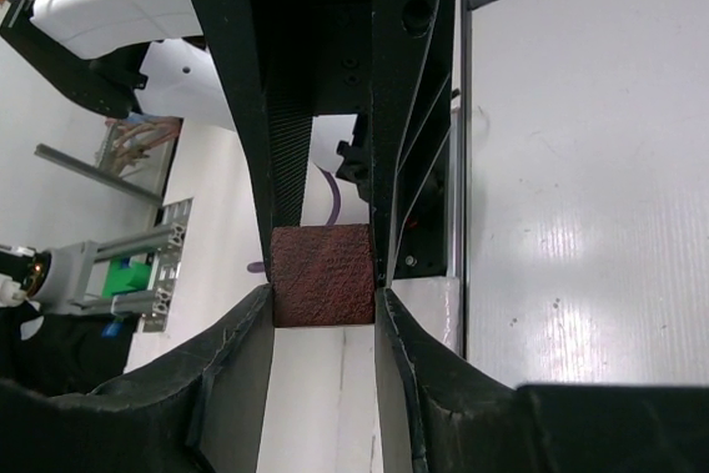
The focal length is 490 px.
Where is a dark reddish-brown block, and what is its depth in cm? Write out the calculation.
Position in the image: (322, 263)
Edge pixels: (271, 277), (372, 274)
Apparent span = sqrt((372 - 271)**2 + (277 - 274)**2) = 101 px
Real span ~ 3.0 cm
Depth = focal length * real span / apparent span = 490 * 3.0 / 101 = 14.6 cm
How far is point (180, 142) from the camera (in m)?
0.999
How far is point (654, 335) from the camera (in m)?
0.387
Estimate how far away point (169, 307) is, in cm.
82.0
